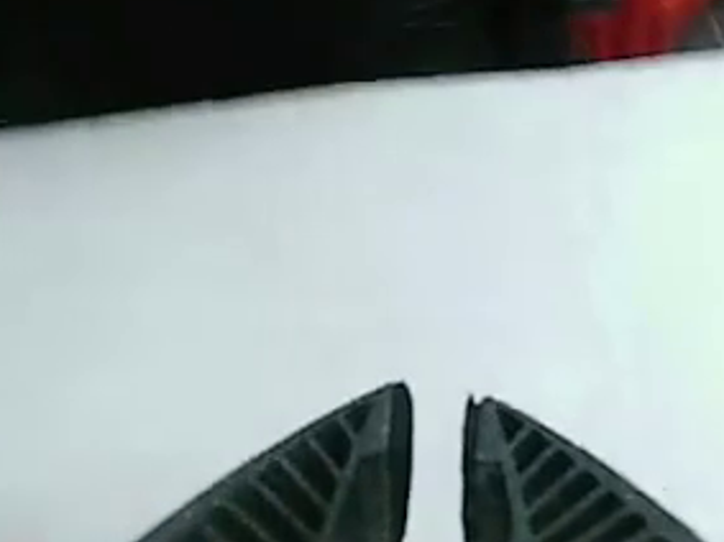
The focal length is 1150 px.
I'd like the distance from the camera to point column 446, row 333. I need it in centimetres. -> About 37.9 centimetres.
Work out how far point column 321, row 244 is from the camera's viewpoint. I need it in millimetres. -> About 407 millimetres.
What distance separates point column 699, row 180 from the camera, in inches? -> About 16.1 inches.
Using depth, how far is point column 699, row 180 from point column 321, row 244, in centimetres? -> About 13.9 centimetres.
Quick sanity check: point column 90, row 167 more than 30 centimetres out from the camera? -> Yes.
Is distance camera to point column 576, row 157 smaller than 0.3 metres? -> No.
